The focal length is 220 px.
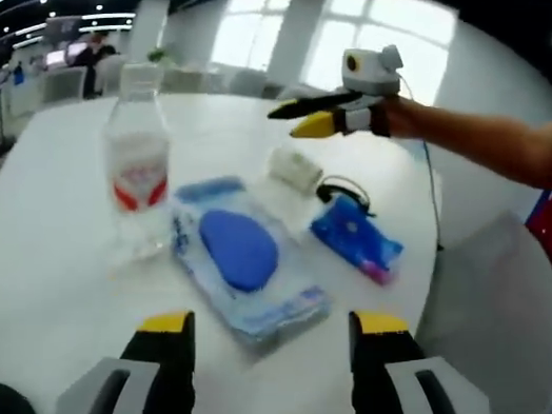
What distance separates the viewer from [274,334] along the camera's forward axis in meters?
0.170

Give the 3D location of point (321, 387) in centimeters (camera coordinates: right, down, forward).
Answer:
(3.9, 14.7, 13.6)

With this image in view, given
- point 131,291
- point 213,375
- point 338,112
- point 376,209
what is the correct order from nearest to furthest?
point 213,375, point 131,291, point 338,112, point 376,209

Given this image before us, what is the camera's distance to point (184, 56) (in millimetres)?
4115

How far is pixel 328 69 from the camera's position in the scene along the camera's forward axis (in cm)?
244.6

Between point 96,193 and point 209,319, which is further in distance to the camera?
point 96,193

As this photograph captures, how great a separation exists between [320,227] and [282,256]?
0.283 ft

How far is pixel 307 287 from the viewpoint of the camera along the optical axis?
0.210 meters

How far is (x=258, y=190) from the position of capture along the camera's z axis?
360 millimetres

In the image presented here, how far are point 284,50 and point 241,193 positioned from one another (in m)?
3.336

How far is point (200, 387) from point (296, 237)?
0.212m

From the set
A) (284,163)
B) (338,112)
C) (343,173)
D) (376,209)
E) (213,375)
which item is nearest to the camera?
(213,375)

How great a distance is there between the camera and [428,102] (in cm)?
180.7

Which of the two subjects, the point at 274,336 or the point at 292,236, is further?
the point at 292,236

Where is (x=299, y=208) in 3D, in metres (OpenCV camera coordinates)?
(0.037, 0.001, 0.351)

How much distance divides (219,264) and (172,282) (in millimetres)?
49

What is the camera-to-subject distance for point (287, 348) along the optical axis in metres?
0.162

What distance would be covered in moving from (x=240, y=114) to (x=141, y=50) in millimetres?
5304

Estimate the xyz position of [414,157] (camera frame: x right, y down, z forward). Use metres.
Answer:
(1.044, -0.385, 1.428)

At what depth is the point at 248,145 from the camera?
0.516 metres

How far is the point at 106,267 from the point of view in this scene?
0.164 meters

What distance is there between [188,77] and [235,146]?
3.143 m

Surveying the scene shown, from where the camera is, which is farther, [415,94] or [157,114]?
[415,94]
